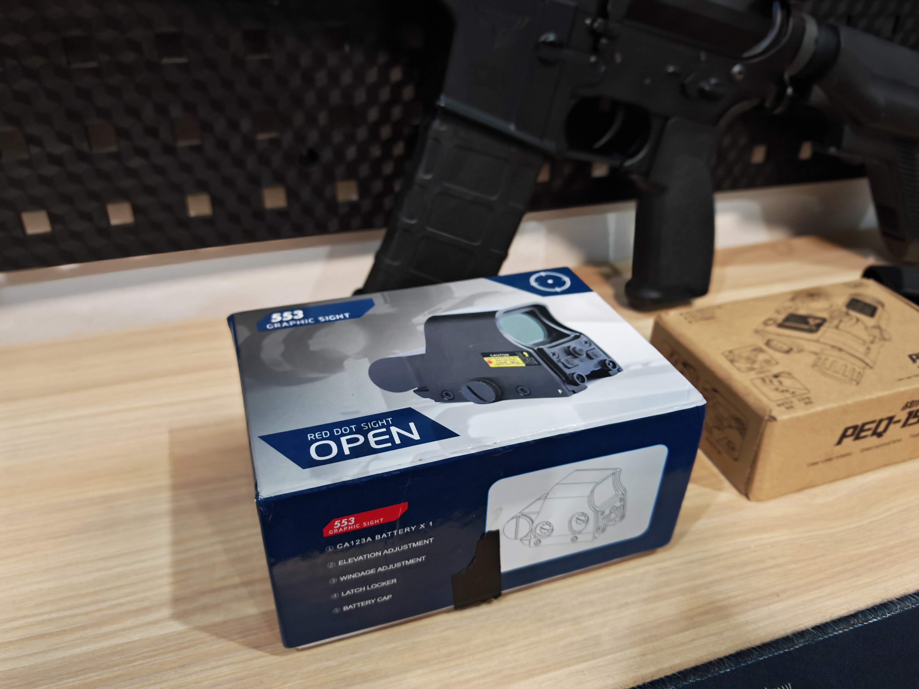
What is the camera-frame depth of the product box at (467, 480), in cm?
25.5
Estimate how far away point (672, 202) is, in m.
0.38
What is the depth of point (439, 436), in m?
0.22
